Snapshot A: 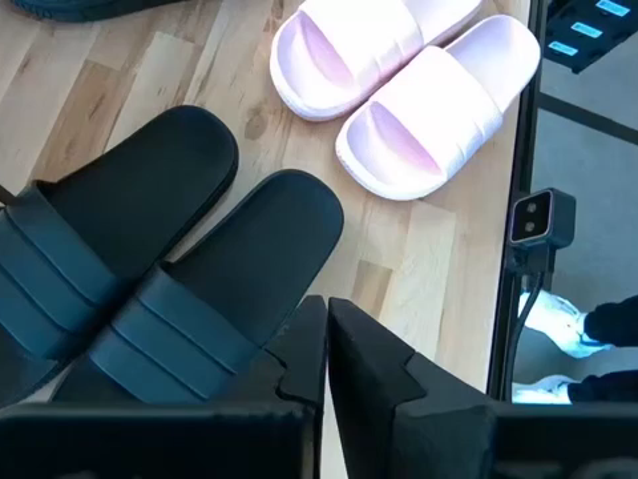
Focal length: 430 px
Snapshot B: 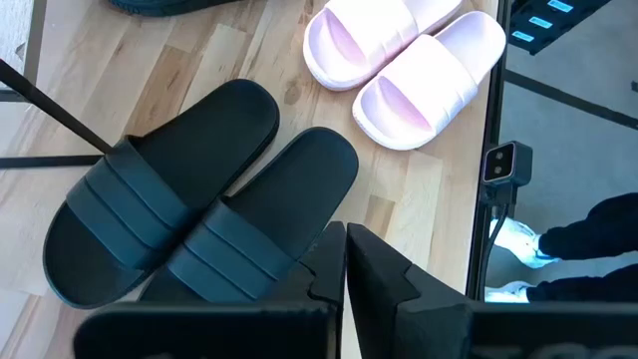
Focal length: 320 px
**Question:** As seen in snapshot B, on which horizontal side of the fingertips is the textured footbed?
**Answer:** left

